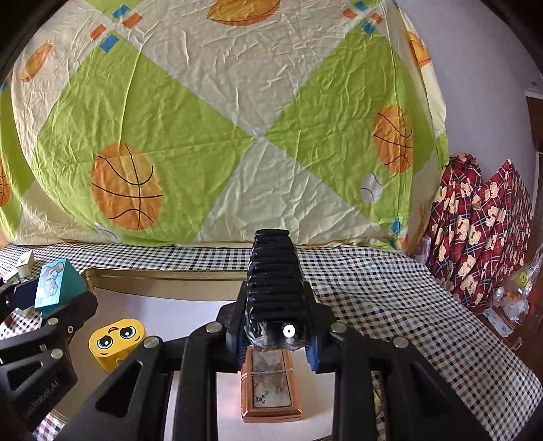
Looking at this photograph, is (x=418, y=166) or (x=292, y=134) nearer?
(x=292, y=134)

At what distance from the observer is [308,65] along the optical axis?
0.953 feet

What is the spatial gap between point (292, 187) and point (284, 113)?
0.439 ft

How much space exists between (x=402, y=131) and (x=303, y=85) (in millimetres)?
249

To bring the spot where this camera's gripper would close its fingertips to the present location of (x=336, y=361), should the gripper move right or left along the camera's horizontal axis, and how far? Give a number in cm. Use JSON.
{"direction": "right", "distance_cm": 2.3}

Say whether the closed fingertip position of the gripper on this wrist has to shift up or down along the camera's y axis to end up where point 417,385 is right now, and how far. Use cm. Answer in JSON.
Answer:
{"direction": "down", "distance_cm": 1.8}

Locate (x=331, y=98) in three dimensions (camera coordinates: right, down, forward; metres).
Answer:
(0.109, -0.254, 0.323)

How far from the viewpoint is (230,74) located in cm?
27.0

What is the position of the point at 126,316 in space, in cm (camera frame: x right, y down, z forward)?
(-17.7, 9.9, 18.9)

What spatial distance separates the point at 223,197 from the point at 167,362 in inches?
12.08

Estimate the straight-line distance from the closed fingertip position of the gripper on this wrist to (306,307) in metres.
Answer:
0.043

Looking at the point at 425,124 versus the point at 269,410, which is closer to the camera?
the point at 269,410

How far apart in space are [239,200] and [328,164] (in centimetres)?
17.6

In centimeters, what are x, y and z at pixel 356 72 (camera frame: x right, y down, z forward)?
(17.1, -33.3, 30.9)

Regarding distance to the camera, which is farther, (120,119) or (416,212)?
(416,212)

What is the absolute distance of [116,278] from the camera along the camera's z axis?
0.674 feet

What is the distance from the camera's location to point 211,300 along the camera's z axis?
0.245 metres

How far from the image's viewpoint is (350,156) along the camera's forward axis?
0.371 m

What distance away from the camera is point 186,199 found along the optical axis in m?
0.329

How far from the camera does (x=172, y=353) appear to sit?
66mm

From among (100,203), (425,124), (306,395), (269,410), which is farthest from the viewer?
(425,124)

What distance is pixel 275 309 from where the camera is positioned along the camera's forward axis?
83 millimetres

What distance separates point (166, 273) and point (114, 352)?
0.119m

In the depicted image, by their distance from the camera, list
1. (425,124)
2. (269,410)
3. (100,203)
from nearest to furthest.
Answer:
(269,410)
(100,203)
(425,124)

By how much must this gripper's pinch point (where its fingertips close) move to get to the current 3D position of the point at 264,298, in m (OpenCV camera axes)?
(-0.005, -0.008, -0.041)

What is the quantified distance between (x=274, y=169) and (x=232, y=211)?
4.03 inches

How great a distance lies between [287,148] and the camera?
34.0cm
